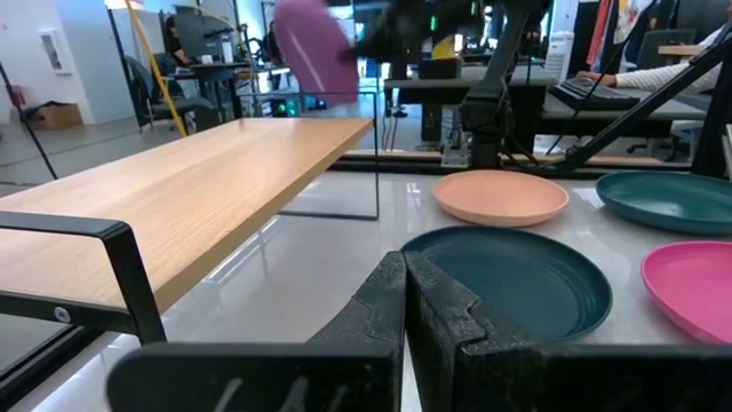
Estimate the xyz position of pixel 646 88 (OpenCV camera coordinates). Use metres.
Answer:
(0.965, -0.419, 1.271)

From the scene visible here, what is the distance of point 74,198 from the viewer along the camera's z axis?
28.3cm

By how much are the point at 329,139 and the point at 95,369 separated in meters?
0.307

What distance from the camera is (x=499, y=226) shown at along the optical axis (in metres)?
0.495

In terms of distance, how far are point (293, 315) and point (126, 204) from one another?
0.178 metres

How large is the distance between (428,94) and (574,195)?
55.6 cm

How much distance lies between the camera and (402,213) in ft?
1.863

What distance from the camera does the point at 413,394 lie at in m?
0.284

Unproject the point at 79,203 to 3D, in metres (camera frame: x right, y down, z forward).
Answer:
(-0.217, -0.005, 0.275)

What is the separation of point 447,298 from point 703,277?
44.2 centimetres

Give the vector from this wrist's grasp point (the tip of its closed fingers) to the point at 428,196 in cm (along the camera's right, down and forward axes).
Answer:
(8.9, -4.1, 51.1)

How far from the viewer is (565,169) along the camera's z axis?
0.679m

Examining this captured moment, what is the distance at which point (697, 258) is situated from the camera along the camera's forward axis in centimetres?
38.7

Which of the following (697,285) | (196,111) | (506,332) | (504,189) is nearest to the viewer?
(506,332)

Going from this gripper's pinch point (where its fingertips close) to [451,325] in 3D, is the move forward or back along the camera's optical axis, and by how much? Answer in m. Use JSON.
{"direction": "back", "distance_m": 0.046}

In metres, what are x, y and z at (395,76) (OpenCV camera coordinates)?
(0.076, -0.390, 1.082)

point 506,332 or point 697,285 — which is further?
point 697,285

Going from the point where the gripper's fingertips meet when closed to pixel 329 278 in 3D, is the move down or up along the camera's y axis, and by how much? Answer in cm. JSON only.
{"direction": "down", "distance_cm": 5.9}

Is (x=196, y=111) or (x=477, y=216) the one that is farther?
(x=196, y=111)

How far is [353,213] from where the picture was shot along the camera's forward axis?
1.889 feet

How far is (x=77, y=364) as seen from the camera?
0.316 m

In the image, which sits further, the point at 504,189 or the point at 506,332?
the point at 504,189

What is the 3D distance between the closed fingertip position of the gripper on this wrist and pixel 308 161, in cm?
25.6

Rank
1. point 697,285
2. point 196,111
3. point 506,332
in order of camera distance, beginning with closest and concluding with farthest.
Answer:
point 506,332
point 697,285
point 196,111

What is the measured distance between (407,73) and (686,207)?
2.571 ft

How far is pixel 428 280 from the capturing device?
84 millimetres

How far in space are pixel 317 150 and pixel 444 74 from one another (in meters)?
0.798
